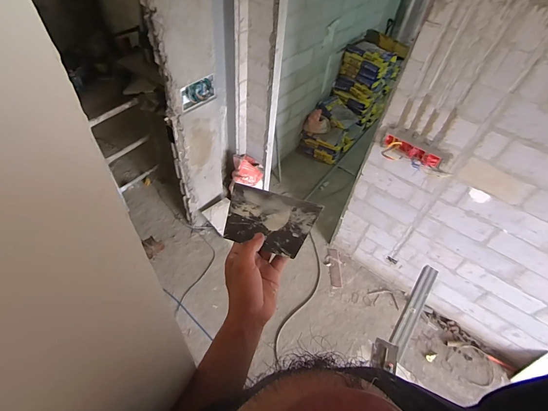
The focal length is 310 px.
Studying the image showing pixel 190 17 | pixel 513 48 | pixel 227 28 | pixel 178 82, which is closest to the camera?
pixel 513 48

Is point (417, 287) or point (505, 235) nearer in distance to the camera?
point (417, 287)

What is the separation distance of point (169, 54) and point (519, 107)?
216.3 centimetres

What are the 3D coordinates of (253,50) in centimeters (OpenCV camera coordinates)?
(-17.9, -131.9, 260.3)

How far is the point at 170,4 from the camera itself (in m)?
1.826

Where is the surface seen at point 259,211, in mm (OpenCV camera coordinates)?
(-23, 10, 492)

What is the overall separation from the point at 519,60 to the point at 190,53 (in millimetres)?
1996

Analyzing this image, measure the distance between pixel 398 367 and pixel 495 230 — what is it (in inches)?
53.55

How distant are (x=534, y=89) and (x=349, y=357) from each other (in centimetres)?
173.1

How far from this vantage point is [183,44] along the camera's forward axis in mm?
2083

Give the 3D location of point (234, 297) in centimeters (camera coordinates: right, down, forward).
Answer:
(-5.4, 12.7, 42.0)

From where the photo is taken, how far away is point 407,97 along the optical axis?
6.694 feet

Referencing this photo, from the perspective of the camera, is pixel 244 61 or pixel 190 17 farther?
pixel 244 61

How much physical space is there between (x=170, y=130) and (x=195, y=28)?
79.2 cm

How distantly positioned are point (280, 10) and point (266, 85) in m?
0.646

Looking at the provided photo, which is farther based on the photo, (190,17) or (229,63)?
(229,63)

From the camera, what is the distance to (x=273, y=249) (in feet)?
1.524

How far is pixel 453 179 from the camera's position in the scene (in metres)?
2.218

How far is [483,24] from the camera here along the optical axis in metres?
1.593

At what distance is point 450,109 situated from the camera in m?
1.941

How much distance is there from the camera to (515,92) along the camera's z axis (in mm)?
1709

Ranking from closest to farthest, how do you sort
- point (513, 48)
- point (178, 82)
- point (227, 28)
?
point (513, 48) < point (178, 82) < point (227, 28)

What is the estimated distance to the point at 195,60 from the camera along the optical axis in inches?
89.29
